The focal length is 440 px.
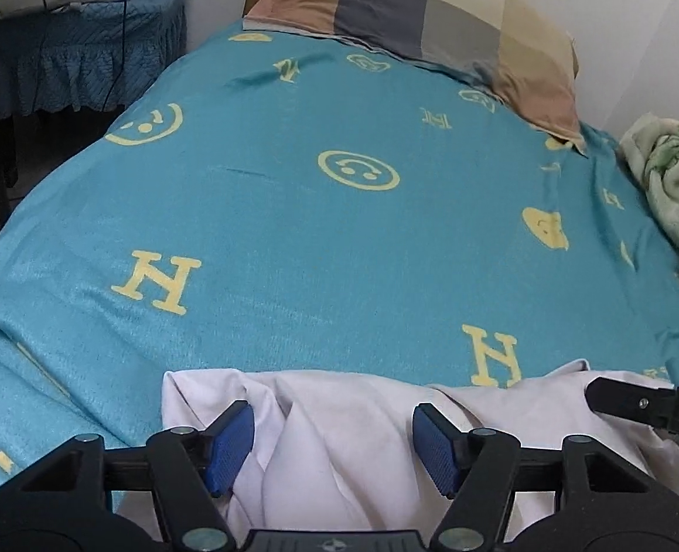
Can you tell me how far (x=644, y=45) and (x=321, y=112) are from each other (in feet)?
4.042

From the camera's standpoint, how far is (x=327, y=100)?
47.9 centimetres

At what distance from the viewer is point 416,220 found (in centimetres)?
34.8

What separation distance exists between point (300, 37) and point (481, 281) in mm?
572

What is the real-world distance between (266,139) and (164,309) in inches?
8.43

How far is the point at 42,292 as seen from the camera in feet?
0.631

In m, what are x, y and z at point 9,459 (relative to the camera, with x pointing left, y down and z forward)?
(0.134, 0.071, 0.128)

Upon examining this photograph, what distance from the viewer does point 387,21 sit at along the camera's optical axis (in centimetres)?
73.5

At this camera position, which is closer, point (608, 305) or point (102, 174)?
point (102, 174)

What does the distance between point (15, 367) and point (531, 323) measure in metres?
0.321

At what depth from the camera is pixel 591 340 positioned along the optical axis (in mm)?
309

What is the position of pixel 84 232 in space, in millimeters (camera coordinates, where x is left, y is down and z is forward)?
(160, -30, 243)

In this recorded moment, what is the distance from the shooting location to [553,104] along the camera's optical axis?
796 mm

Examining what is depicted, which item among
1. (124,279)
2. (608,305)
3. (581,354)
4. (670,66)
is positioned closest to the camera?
(124,279)

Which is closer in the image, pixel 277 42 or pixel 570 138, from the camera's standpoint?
pixel 277 42

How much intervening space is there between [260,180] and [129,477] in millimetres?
270

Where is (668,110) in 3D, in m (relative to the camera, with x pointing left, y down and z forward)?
(-0.928, -0.492, 0.919)

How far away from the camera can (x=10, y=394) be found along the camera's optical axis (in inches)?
5.67

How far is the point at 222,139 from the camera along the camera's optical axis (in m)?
0.358

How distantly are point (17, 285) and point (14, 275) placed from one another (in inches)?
0.51

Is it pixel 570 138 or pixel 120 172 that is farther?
pixel 570 138

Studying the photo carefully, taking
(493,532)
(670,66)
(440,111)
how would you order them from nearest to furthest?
(493,532) < (440,111) < (670,66)

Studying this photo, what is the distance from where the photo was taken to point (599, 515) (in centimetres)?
5.7
